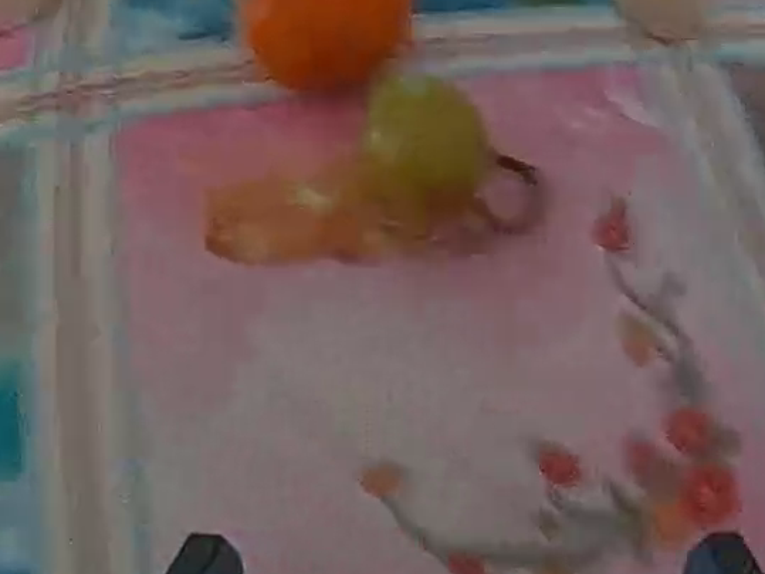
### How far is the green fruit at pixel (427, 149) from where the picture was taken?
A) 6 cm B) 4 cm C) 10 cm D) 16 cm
D

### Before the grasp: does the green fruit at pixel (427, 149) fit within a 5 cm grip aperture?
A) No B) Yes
B

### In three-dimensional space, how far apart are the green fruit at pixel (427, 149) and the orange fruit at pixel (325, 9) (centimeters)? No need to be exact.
4 cm.

